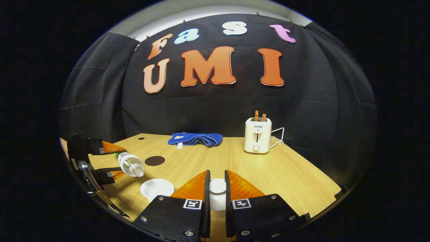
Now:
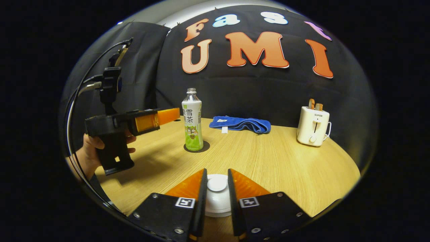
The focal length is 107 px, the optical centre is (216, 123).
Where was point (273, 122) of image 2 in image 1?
[226, 134]
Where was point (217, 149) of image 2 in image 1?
[170, 162]
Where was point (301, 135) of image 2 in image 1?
[245, 145]
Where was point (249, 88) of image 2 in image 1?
[200, 106]
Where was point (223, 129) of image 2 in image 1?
[178, 145]
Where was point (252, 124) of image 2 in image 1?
[202, 139]
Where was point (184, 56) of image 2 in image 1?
[146, 76]
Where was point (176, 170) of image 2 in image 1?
[139, 180]
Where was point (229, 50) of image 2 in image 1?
[183, 70]
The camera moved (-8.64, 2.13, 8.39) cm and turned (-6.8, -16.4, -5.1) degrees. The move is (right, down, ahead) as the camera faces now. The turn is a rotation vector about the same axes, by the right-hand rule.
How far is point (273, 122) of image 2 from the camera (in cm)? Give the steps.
In image 1: (226, 134)
Lens distortion: too large to triangulate
Depth by eye ~ 56.2 cm
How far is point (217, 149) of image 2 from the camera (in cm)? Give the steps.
In image 1: (170, 162)
Lens distortion: too large to triangulate
Depth by eye ~ 35.1 cm
